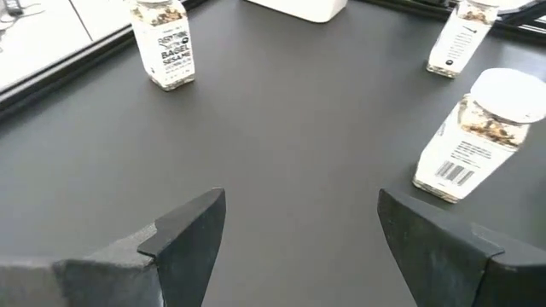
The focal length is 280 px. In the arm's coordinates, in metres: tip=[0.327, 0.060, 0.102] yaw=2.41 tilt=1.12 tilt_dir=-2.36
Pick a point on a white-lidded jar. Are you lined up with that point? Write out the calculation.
White-lidded jar: at (480, 136)
Where the gripper would land, going straight down: (274, 292)
Error right in the picture ≈ 0.138 m
Error up in the picture ≈ 0.082 m
Picture right, in the arm's axes = (cos(yaw), sin(yaw)) = (cos(2.41), sin(2.41)) = (-0.744, 0.668)
Picture up, in the arm's axes = (-sin(yaw), cos(yaw)) = (-0.668, -0.744)
Move = error right × picture right + error up × picture up = 0.138 × (-0.744, 0.668) + 0.082 × (-0.668, -0.744) = (-0.157, 0.031) m
New position = tip + move = (0.327, 0.060) + (-0.157, 0.031) = (0.170, 0.091) m
Length of the move = √((-0.157)² + 0.031²) = 0.160 m
Lined up (within 0.02 m)? 0.160 ≥ 0.02, so no
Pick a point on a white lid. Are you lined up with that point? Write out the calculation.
White lid: at (507, 90)
Where the gripper would land, going straight down: (274, 292)
Error right in the picture ≈ 0.144 m
Error up in the picture ≈ 0.096 m
Picture right, in the arm's axes = (cos(yaw), sin(yaw)) = (cos(2.41), sin(2.41)) = (-0.744, 0.668)
Picture up, in the arm's axes = (-sin(yaw), cos(yaw)) = (-0.668, -0.744)
Move = error right × picture right + error up × picture up = 0.144 × (-0.744, 0.668) + 0.096 × (-0.668, -0.744) = (-0.171, 0.025) m
New position = tip + move = (0.327, 0.060) + (-0.171, 0.025) = (0.156, 0.085) m
Length of the move = √((-0.171)² + 0.025²) = 0.173 m
Lined up (within 0.02 m)? 0.173 ≥ 0.02, so no
